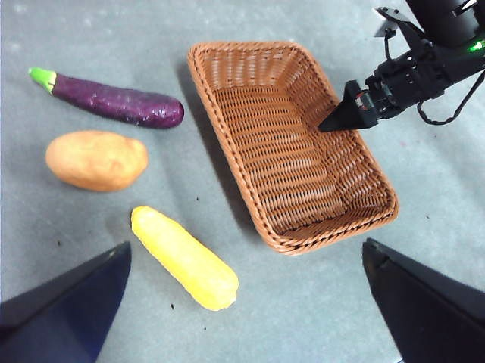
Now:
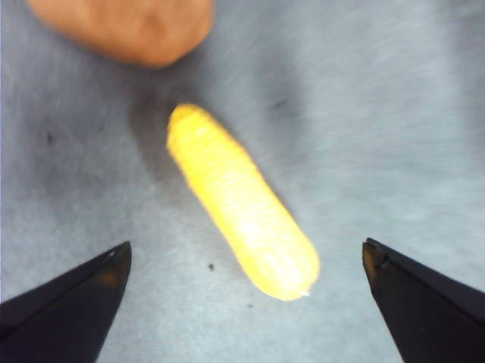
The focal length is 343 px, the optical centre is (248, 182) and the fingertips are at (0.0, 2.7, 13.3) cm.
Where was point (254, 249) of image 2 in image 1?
[194, 272]
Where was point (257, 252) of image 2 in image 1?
[196, 274]
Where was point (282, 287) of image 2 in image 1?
[218, 296]
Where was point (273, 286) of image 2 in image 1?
[211, 295]
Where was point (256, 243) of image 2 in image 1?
[195, 268]
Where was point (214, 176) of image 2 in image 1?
[162, 237]
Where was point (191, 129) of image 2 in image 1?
[144, 214]
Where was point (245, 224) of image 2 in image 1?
[186, 260]
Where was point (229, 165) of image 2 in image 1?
[170, 229]
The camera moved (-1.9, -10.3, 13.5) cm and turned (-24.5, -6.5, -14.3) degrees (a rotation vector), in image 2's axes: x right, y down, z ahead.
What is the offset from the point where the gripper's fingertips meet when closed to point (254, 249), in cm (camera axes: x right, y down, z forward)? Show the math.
Same point in image 1: (194, 272)
Lens distortion: small
Without the rotation = (194, 272) rotated by (24.5, 6.5, 14.3) degrees = (232, 113)
Shift in y = 113 - 249 = -136 px
Pixels from centre = 113 - 182 = -69 px
Depth = (focal length * move down - pixels from centre * move ahead) / shift = (343 * (-10.3) - (-69) * 13.5) / (-136) = (-3532.9 - (-931.5)) / (-136) = -2601.4 / (-136) = 19.1 cm
Right of the camera = (x - centre x) * depth / focal length = (254 - 248) * 19.1 / 343 = 0.3 cm
Down from the camera = (y - centre y) * depth / focal length = (249 - 182) * 19.1 / 343 = 3.7 cm
Offset = (right, down, depth) - fingertips = (0.3, 3.7, 19.1) - (0.0, 2.7, 13.3) = (0.3, 1.0, 5.8) cm
Would the fingertips close on that exact spot? no
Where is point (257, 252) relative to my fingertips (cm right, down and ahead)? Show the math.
Same point in image 1: (196, 274)
Lens distortion: small
Without the rotation = (196, 274) rotated by (24.5, 6.5, 14.3) degrees = (234, 115)
Shift in y = 115 - 252 = -137 px
Pixels from centre = 115 - 182 = -67 px
Depth = (focal length * move down - pixels from centre * move ahead) / shift = (343 * (-10.3) - (-67) * 13.5) / (-137) = (-3532.9 - (-904.5)) / (-137) = -2628.4 / (-137) = 19.2 cm
Right of the camera = (x - centre x) * depth / focal length = (257 - 248) * 19.2 / 343 = 0.5 cm
Down from the camera = (y - centre y) * depth / focal length = (252 - 182) * 19.2 / 343 = 3.9 cm
Offset = (right, down, depth) - fingertips = (0.5, 3.9, 19.2) - (0.0, 2.7, 13.3) = (0.5, 1.2, 5.9) cm
Would the fingertips close on that exact spot? no
